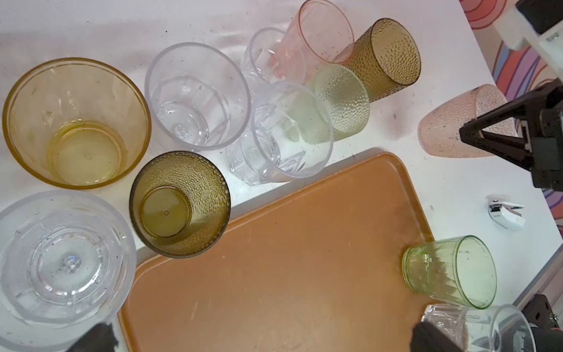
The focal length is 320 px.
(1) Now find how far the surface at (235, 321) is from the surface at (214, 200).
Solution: 121 mm
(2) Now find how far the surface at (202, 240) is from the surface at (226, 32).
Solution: 238 mm
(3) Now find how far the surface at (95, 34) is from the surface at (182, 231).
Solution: 198 mm
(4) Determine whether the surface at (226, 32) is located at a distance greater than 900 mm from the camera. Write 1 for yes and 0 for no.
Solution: 0
